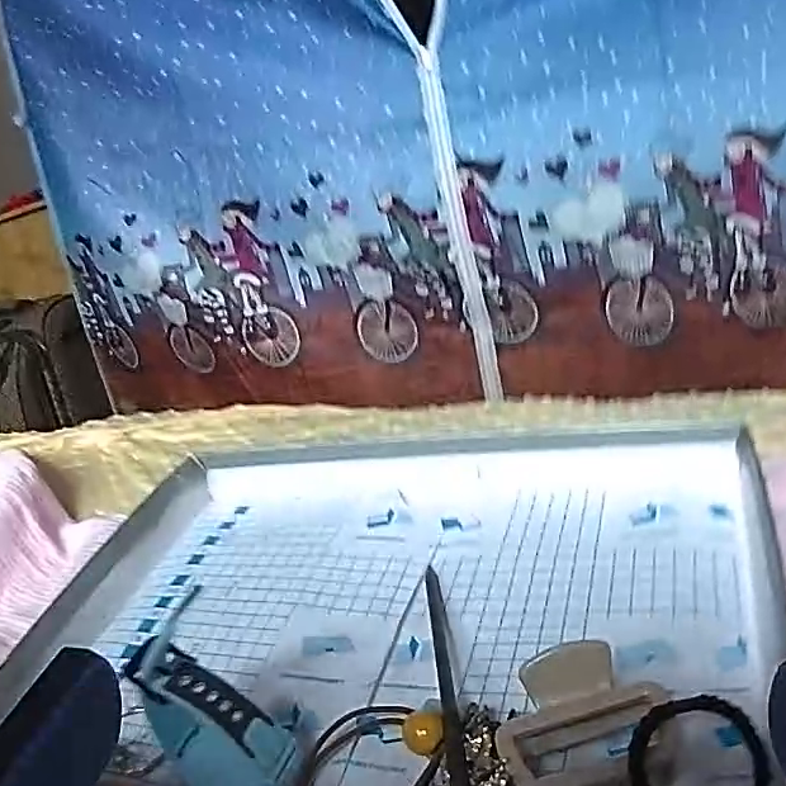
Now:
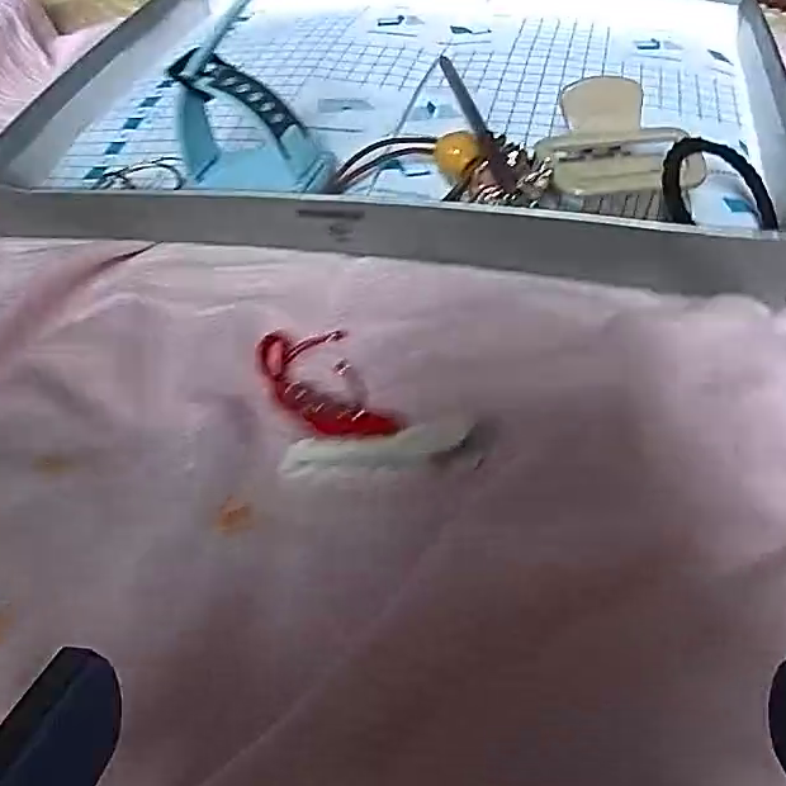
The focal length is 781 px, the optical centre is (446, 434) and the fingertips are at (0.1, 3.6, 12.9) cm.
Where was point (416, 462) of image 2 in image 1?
out of view
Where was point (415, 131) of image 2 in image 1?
[391, 690]
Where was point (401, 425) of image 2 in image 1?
out of view
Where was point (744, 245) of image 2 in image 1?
out of view
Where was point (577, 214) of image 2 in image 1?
out of view
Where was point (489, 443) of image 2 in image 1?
out of view
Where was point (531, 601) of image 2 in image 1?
out of view
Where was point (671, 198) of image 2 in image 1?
out of view
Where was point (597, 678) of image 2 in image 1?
out of view
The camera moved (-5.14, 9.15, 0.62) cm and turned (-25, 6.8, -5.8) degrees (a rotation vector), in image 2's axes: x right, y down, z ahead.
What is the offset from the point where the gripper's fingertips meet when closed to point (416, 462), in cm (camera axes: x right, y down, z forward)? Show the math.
Match in image 1: out of view, so can't triangulate
Estimated depth ~ 21.3 cm
Right of the camera = (x - centre x) * depth / focal length = (416 - 446) * 21.3 / 781 = -0.8 cm
Down from the camera = (y - centre y) * depth / focal length = (462 - 434) * 21.3 / 781 = 0.8 cm
Offset = (right, down, depth) - fingertips = (-0.8, 0.8, 21.3) - (0.1, 3.6, 12.9) = (-0.9, -2.8, 8.4) cm
Between the fingers? no
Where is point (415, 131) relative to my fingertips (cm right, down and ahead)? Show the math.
Match in image 1: (391, 690)
Lens distortion: too large to triangulate
Estimated depth ~ 33.2 cm
Right of the camera ~ -1.4 cm
Down from the camera ~ -13.6 cm
Offset = (right, down, depth) - fingertips = (-1.4, -13.6, 33.2) - (0.1, 3.6, 12.9) = (-1.5, -17.2, 20.3) cm
Between the fingers? no
